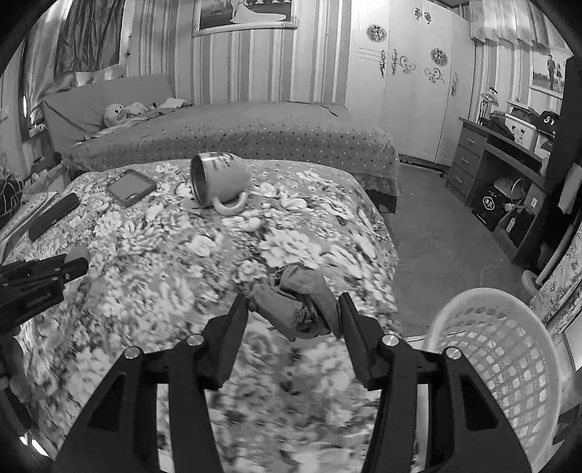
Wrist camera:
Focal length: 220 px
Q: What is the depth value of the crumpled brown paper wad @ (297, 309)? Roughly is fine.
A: approx. 10 cm
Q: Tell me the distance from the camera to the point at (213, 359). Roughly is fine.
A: approx. 7 cm
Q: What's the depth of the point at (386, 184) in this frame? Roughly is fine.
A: approx. 94 cm
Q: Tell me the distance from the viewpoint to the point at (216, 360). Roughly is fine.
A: approx. 6 cm
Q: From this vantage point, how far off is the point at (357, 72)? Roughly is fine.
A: approx. 168 cm
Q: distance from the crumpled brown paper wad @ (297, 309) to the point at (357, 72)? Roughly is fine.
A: approx. 238 cm
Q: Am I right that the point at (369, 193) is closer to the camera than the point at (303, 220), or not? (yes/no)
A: no
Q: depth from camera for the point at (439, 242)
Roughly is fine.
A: approx. 110 cm
